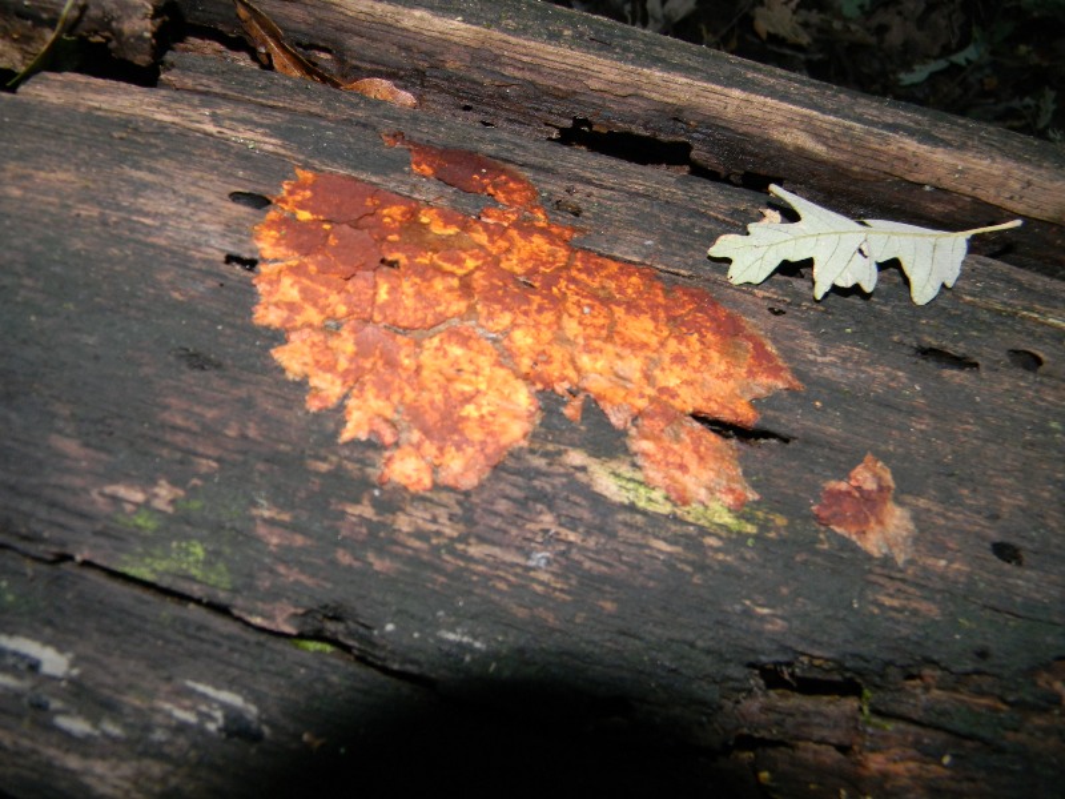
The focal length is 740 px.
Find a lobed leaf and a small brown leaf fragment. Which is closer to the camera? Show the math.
Lobed leaf: at (846, 249), depth ≈ 23.1 cm
Small brown leaf fragment: at (868, 512), depth ≈ 19.4 cm
Compare the depths: 19.4 < 23.1
Closer to the camera: small brown leaf fragment
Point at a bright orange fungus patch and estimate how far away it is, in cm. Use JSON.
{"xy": [498, 330], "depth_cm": 20.2}
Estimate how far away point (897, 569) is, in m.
0.189
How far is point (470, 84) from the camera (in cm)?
25.7
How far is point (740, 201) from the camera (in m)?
0.247
